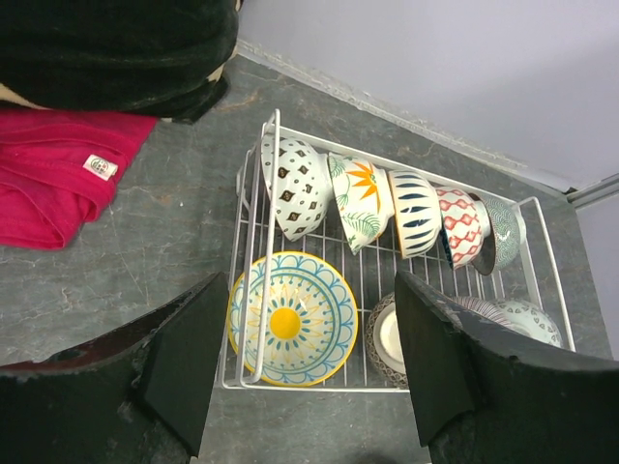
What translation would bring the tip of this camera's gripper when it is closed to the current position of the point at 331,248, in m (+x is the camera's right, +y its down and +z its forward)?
(0.024, 0.004, 0.360)

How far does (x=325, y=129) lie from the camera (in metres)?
0.58

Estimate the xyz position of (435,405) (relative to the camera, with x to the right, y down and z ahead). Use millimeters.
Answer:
(32, 46, 99)

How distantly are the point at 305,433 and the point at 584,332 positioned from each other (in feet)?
1.96

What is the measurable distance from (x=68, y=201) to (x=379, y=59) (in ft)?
1.48

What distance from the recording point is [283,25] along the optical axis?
522mm

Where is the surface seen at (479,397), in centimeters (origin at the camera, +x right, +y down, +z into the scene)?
(3.2, 3.2, 7.3)

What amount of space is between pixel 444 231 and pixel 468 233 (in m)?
0.03

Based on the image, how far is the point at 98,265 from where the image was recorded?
1.228 ft

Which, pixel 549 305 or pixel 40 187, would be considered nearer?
pixel 40 187

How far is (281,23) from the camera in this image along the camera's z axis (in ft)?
1.71

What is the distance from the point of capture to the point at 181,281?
40.6 cm

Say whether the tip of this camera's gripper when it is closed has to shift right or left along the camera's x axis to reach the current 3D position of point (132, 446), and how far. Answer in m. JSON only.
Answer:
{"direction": "left", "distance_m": 0.032}

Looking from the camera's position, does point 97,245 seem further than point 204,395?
Yes

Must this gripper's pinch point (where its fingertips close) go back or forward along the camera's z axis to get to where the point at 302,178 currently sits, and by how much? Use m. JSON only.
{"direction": "forward", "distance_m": 0.213}

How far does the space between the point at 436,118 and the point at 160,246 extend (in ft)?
1.67

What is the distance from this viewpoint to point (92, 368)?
6.2cm

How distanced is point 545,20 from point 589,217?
0.55 meters

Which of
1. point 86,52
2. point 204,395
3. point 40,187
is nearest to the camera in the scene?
point 204,395

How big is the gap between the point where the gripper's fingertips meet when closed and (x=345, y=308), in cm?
22.6

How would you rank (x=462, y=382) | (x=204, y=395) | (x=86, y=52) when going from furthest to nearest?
1. (x=86, y=52)
2. (x=204, y=395)
3. (x=462, y=382)

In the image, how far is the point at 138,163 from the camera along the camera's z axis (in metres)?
0.43

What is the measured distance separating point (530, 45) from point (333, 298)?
46.0 cm

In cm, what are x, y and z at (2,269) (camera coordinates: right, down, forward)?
(-28.4, 3.4, 33.8)

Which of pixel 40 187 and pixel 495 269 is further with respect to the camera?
pixel 495 269

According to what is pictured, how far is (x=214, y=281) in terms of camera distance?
131 millimetres

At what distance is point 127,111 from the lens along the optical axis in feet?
1.40
